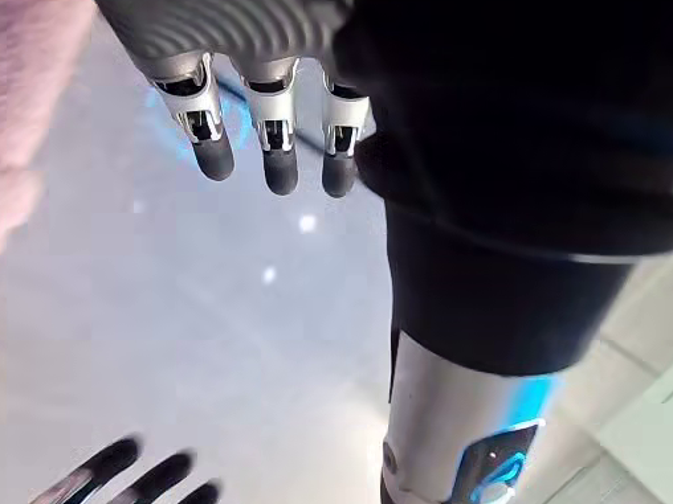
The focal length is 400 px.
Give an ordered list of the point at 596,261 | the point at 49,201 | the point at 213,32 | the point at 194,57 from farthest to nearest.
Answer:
the point at 49,201, the point at 194,57, the point at 213,32, the point at 596,261

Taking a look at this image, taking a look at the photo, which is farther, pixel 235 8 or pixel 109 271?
pixel 109 271

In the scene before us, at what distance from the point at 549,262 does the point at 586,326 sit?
15 millimetres

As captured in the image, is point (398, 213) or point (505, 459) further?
point (505, 459)

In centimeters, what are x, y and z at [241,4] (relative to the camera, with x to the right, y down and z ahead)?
(-1.6, -4.2, 6.7)

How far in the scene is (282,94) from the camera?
15.1 cm

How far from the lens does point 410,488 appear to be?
0.10 meters

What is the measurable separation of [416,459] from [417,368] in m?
0.03

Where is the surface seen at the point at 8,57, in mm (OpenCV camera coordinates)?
(-87, -52, 108)

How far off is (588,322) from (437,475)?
0.188 ft

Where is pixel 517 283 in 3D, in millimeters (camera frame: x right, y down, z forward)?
(28, 5, 60)

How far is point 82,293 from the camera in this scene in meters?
0.22

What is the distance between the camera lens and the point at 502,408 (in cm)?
7.3

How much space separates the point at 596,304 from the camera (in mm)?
58

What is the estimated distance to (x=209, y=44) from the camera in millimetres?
77

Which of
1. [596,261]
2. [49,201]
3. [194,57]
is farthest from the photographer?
[49,201]

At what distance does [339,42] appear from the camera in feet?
0.18

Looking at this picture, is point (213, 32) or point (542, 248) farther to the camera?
point (213, 32)

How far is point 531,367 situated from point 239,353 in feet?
0.91

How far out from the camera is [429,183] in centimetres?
5.4

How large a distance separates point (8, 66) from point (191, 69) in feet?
0.15

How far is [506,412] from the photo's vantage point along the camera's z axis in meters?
0.08
